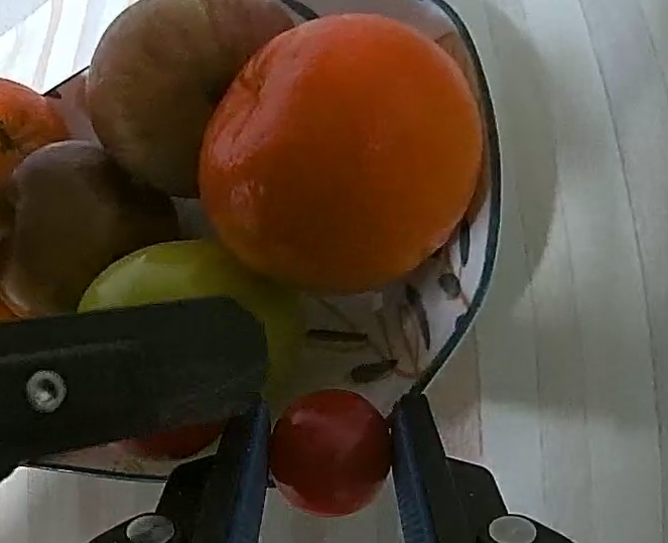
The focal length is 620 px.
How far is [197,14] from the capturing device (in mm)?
147

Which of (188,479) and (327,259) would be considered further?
(327,259)

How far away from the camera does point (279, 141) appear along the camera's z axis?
0.384 feet

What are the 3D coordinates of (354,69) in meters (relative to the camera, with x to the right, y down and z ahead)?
(0.004, -0.039, 0.116)

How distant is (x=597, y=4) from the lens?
0.521 feet

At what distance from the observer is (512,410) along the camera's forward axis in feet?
0.486

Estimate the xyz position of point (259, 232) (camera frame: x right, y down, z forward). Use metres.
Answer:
(-0.015, -0.008, 0.123)

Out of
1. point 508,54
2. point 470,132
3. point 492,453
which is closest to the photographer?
point 470,132

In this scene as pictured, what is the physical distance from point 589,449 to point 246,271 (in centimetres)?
9.3

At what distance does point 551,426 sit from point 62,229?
0.141 m

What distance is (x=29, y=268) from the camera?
0.545 feet

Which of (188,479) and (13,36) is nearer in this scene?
(188,479)

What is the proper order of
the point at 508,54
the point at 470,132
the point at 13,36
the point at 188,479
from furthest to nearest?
the point at 13,36
the point at 508,54
the point at 470,132
the point at 188,479

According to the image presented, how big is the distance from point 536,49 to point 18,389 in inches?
6.41

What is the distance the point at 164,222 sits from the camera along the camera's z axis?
0.594 feet

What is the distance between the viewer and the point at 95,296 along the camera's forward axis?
14.6cm

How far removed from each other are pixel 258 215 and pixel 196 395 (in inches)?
1.91

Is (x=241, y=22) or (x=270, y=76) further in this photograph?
(x=241, y=22)

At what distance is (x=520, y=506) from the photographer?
0.464ft

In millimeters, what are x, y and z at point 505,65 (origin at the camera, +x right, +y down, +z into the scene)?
(50, -60, 170)

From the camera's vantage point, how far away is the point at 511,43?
171 mm

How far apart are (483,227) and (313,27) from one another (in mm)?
56

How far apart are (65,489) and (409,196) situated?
0.194 metres
